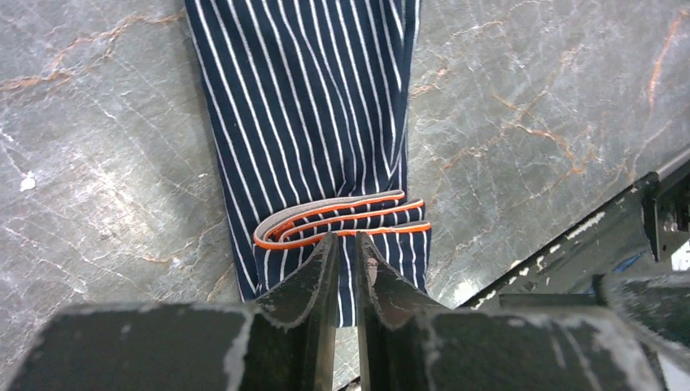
Do you know how far the fingertips are from the striped fabric at [305, 60]? Give it in m. A rough figure will do. 0.08
